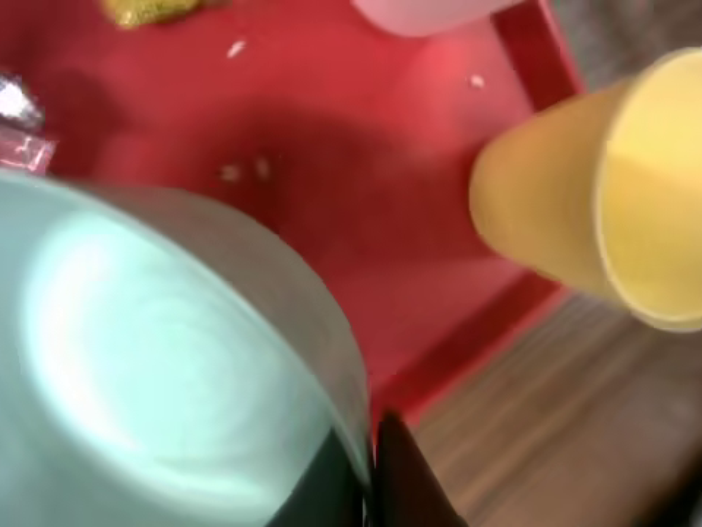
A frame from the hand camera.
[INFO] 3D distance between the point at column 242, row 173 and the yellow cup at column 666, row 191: 15 centimetres
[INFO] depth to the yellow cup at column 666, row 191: 16 centimetres
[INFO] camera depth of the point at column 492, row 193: 18 centimetres
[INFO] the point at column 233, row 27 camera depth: 17 centimetres
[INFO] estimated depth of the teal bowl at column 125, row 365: 11 centimetres
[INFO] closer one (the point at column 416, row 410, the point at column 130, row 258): the point at column 130, row 258
